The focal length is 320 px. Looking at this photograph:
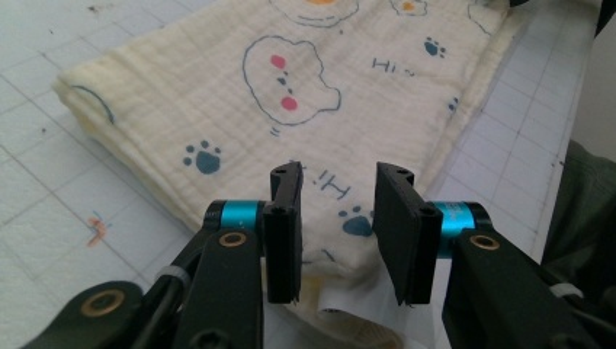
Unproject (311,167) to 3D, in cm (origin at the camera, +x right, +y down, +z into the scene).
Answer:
(0.1, -0.3, 13.6)

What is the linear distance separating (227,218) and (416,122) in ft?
0.40

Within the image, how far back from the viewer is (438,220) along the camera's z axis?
0.232 ft

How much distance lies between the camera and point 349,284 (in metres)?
0.10

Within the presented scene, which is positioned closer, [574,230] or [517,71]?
[517,71]

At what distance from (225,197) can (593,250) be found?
11.07 inches

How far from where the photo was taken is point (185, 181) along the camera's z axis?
0.12 metres

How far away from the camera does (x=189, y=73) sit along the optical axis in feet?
0.48

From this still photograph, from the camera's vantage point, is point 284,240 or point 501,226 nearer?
point 284,240

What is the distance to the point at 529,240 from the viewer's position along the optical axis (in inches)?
5.56

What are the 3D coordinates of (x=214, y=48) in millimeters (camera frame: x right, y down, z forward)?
(-46, -62, 155)

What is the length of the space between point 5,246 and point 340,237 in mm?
112

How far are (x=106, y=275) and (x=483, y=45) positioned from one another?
24.9 centimetres

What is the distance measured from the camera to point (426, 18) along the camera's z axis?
218 mm

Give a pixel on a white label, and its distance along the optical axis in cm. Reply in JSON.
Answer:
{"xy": [349, 295], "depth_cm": 9.4}

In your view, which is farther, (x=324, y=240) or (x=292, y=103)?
(x=292, y=103)

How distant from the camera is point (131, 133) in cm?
12.3

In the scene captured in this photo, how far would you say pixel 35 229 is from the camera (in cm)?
11.0
